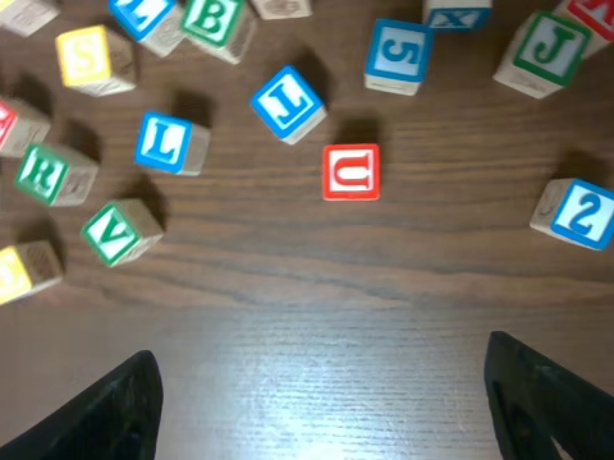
Input: How much should the claw move across and up or down to aim at the pale yellow-faced cube seen at (97, 65)?
A) right: 12.6 cm, up: 5.8 cm
B) left: 12.6 cm, up: 5.8 cm
C) left: 12.6 cm, down: 5.8 cm
D) right: 12.6 cm, down: 5.8 cm
Output: B
Input: Along the approach vector, what's the offset from the TCP to the pale yellow-faced cube seen at (97, 65)?
A) 10.3 cm
B) 18.6 cm
C) 33.6 cm
D) 60.7 cm
Output: B
